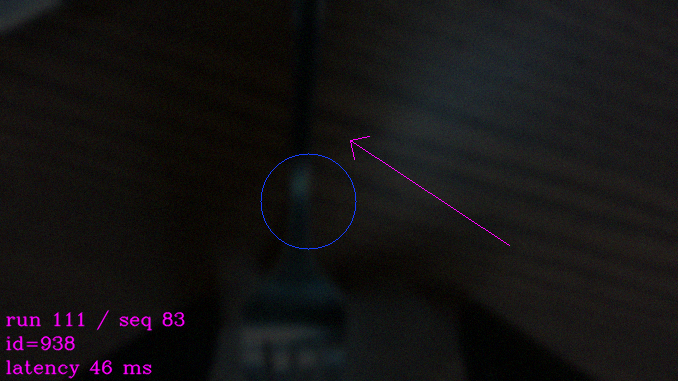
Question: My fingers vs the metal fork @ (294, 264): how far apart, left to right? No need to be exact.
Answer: Probably 1 cm to the left.

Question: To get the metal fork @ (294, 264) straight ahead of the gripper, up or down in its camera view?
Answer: Up.

